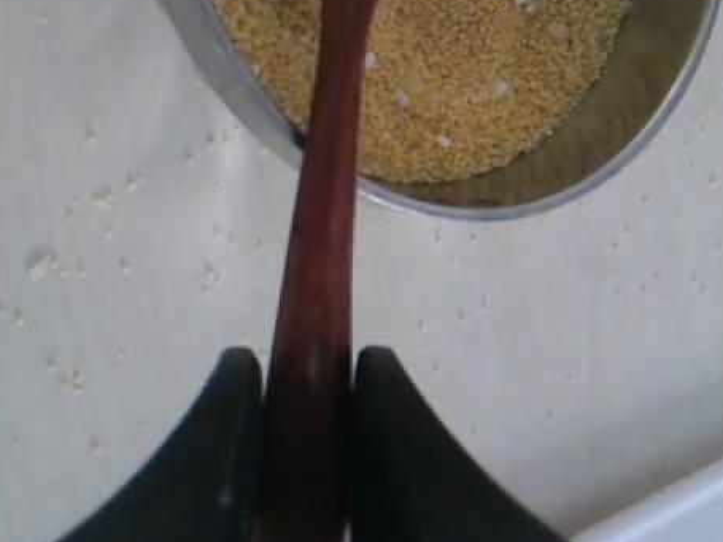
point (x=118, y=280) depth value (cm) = 18.5
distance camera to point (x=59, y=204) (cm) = 17.5
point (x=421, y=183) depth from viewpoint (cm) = 17.3
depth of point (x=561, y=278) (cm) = 26.1
